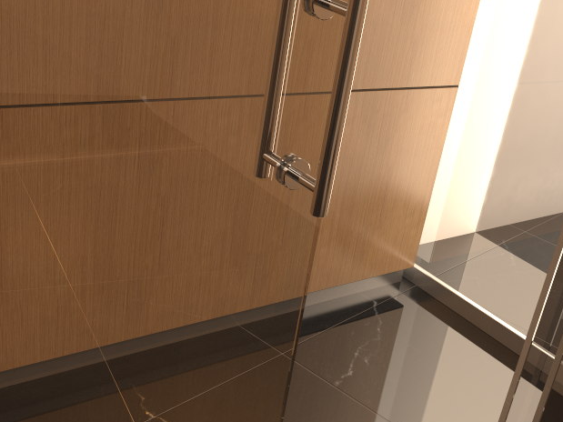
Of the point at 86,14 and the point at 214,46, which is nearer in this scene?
the point at 86,14

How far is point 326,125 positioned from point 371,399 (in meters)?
1.89

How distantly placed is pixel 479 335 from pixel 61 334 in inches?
99.4

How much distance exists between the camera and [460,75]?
3.18m

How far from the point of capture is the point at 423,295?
353 centimetres

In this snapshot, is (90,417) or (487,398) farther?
(487,398)

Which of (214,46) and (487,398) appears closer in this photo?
(214,46)

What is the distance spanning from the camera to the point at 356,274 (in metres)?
3.32

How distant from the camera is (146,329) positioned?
1.12 metres

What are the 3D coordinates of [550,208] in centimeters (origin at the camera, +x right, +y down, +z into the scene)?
(102, -1, 298)

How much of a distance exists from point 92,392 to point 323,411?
1.67m

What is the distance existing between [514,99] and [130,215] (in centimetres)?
234

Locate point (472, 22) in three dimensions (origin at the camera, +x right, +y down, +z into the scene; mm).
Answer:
(737, -728, 3089)

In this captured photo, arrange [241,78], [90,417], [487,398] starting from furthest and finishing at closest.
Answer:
[487,398], [90,417], [241,78]

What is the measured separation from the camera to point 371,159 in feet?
10.1

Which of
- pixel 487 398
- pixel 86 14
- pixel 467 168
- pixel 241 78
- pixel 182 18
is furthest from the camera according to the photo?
pixel 467 168

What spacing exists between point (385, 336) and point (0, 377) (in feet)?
7.54

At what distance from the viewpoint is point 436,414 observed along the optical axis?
275cm

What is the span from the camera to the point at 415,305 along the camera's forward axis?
3.44 m

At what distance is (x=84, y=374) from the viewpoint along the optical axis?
42.8 inches

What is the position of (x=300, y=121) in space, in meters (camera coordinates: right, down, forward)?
(0.03, -0.12, 1.13)

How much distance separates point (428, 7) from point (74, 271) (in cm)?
222

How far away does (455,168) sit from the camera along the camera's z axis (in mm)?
3343
